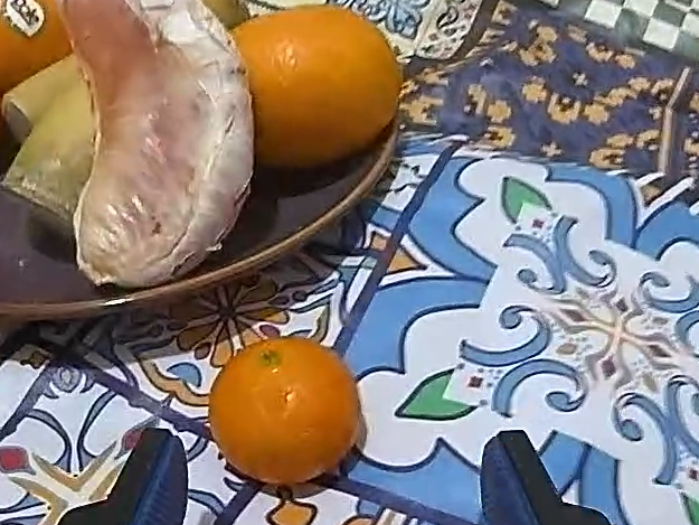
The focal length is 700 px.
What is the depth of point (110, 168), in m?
0.17
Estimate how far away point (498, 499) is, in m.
0.10
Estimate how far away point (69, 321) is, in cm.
18.8
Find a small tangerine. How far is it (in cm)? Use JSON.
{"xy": [285, 413], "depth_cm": 14.2}
